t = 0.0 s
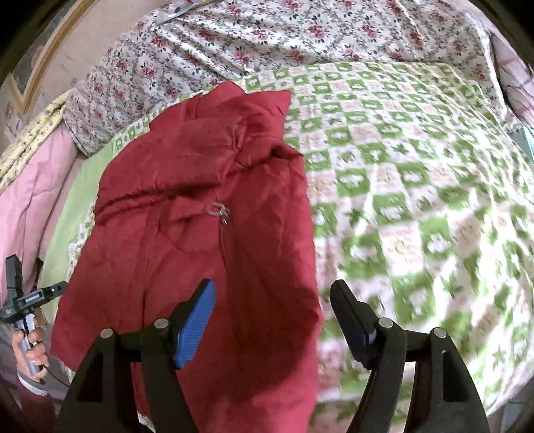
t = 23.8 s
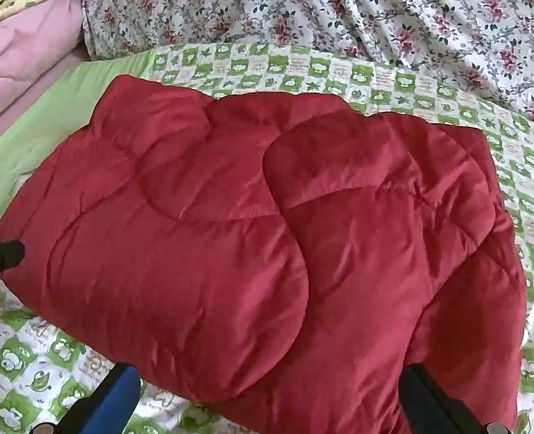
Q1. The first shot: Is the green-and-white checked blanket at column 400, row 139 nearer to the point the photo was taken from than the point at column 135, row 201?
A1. yes

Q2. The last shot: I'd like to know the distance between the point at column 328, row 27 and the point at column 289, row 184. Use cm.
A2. approximately 45.9 centimetres

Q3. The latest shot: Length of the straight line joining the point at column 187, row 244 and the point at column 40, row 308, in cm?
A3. approximately 15.6 centimetres

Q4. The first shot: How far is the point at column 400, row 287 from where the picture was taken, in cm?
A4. approximately 13.8 centimetres

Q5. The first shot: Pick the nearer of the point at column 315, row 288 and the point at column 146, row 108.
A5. the point at column 315, row 288

